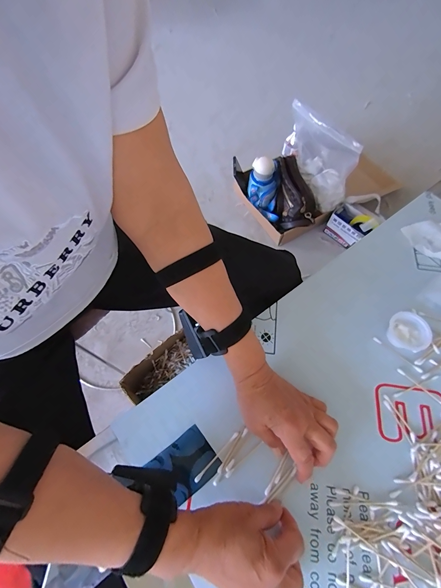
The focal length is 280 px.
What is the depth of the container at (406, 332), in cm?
39.2
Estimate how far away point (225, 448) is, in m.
0.338
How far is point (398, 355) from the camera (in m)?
0.389
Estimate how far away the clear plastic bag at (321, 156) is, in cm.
92.1
